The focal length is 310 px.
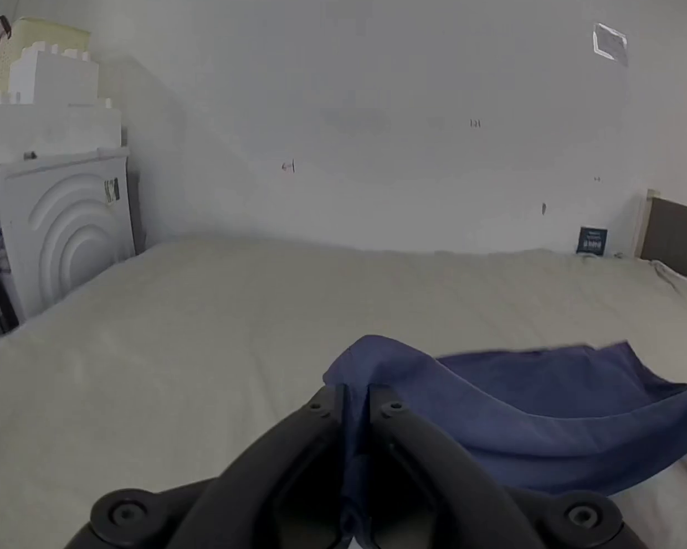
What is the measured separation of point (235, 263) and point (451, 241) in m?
0.751

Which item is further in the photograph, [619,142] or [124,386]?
[619,142]

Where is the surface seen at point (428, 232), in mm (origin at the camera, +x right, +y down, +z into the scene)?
(306, -151, 1097)

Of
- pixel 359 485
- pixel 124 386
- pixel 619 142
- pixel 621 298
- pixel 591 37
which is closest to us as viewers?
pixel 359 485

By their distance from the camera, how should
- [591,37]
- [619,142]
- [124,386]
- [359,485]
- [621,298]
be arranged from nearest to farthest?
[359,485] → [124,386] → [621,298] → [591,37] → [619,142]

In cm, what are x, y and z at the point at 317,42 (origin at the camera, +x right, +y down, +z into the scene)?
(-9.4, -76.7, 85.4)

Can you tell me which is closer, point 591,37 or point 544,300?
point 544,300

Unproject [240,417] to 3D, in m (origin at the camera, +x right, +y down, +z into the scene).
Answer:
(-0.129, 0.179, 0.355)

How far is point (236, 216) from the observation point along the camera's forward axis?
3.574ft

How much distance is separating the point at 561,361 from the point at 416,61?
3.207 ft

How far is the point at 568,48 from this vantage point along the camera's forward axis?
2.610 ft

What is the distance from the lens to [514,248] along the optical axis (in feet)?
3.651

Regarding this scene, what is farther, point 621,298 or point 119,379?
point 621,298

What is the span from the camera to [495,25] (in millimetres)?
794

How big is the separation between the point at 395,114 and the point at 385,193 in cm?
27.3

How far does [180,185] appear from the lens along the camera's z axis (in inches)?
41.36

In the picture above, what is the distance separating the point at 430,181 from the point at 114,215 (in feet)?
3.622

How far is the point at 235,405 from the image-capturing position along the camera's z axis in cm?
37.1

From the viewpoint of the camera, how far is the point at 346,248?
110.3 centimetres

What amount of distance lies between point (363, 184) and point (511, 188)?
0.556 m

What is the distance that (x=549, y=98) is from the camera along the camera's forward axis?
0.886 m

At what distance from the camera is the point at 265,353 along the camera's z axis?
476 millimetres

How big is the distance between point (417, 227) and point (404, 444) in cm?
106.8
